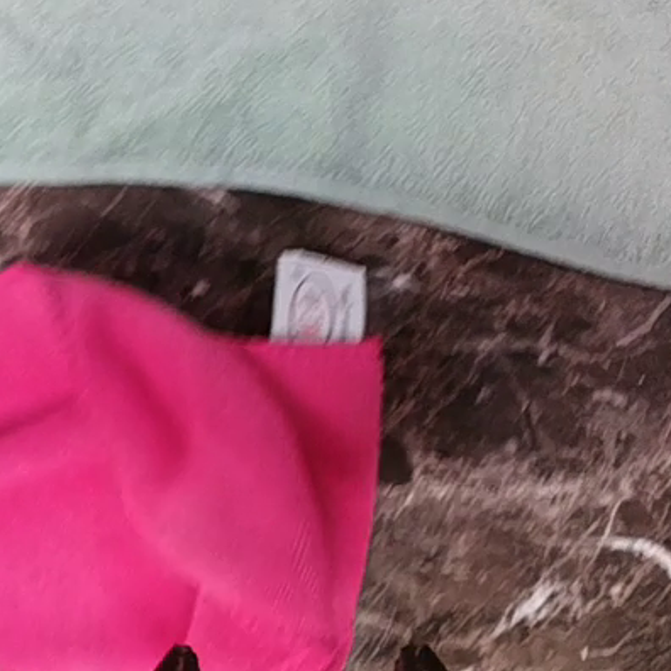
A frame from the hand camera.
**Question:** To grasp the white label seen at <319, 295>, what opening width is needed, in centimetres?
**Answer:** 2.6

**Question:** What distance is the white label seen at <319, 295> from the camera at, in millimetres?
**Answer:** 162

